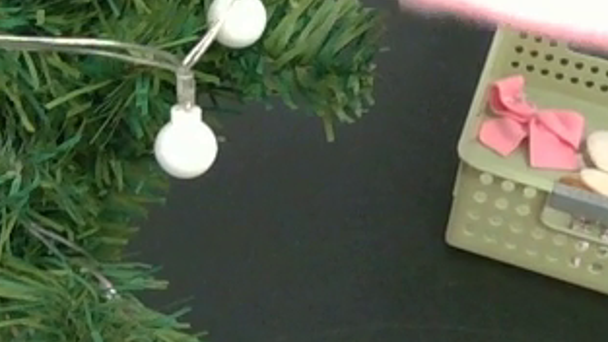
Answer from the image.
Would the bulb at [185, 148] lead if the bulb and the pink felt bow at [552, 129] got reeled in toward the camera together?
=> yes
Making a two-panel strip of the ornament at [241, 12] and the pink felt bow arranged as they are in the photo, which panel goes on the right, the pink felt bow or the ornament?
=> the pink felt bow
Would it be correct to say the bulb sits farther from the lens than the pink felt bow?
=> no
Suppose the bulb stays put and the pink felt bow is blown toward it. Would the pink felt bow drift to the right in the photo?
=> no
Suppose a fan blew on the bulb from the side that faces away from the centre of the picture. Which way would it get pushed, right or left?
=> right
